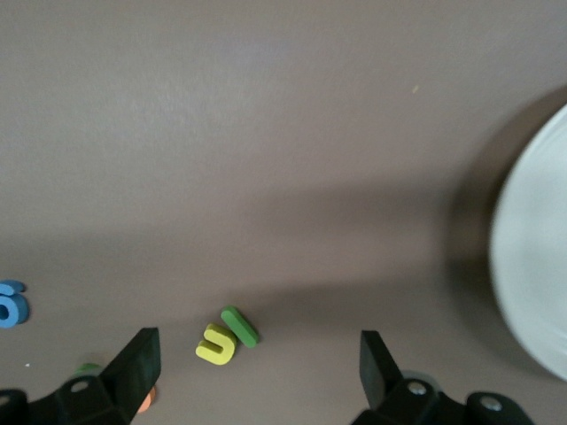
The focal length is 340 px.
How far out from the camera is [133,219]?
0.748ft

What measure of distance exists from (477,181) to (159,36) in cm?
21.3

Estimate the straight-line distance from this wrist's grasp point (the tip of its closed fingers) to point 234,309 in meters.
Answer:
0.07

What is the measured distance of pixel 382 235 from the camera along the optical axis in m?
0.22

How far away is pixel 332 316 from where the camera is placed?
0.23 meters

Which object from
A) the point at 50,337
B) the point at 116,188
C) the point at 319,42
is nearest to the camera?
the point at 319,42

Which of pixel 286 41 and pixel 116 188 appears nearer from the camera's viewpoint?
pixel 286 41

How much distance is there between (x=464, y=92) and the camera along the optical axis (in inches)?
7.93

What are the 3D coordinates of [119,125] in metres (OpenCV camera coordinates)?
(-0.106, -0.057, 0.217)

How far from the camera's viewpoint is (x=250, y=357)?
0.790 feet

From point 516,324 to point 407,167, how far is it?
0.12 meters

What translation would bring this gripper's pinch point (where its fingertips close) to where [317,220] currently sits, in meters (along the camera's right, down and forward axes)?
(0.031, -0.056, 0.057)

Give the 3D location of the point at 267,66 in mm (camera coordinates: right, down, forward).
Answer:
(-11, -89, 206)

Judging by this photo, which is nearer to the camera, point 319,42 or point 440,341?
point 319,42

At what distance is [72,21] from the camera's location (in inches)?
8.18

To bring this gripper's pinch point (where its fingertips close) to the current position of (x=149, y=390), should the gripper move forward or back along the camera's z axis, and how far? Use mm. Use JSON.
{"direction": "back", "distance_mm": 25}

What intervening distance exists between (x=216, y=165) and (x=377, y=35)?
12.4 centimetres

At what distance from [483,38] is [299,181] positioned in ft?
0.44

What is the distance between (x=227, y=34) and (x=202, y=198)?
101mm

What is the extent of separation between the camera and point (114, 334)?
0.24 meters

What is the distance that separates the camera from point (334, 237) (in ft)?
0.73

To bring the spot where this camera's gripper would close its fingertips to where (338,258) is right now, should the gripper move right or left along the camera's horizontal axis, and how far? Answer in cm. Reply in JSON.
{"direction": "right", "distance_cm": 4.6}

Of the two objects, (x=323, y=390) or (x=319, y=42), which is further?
(x=323, y=390)

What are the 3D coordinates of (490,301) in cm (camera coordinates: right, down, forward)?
(13.4, 5.7, 22.3)

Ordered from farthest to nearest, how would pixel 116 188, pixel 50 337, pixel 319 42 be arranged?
pixel 50 337 > pixel 116 188 > pixel 319 42

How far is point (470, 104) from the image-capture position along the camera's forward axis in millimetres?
202

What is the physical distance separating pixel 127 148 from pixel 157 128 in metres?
0.02
